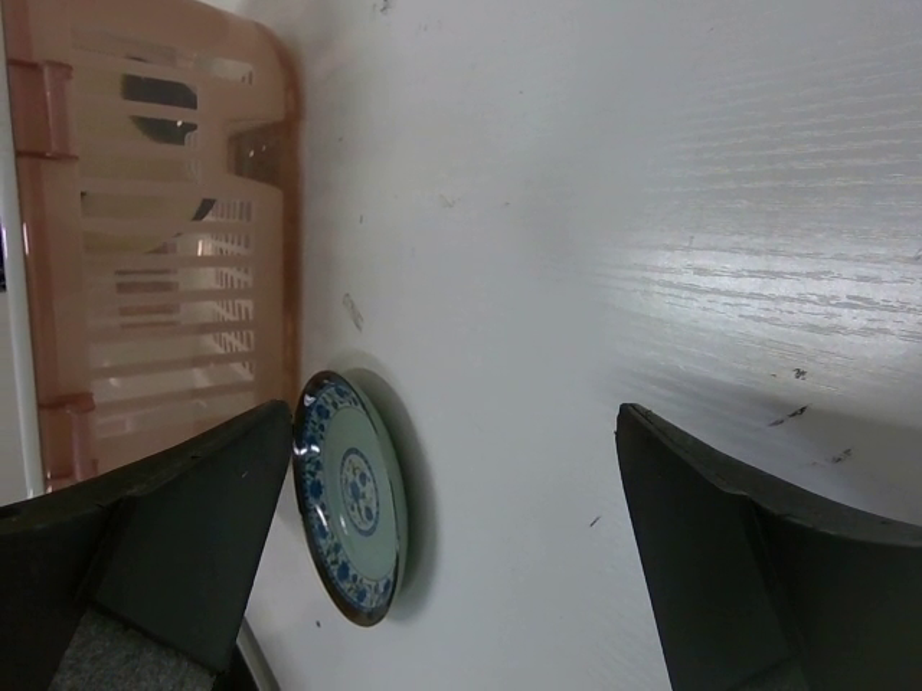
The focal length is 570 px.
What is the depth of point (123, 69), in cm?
30.7
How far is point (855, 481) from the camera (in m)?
0.129
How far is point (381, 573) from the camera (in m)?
0.326
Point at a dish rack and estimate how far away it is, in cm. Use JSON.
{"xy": [151, 108], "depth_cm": 32.1}
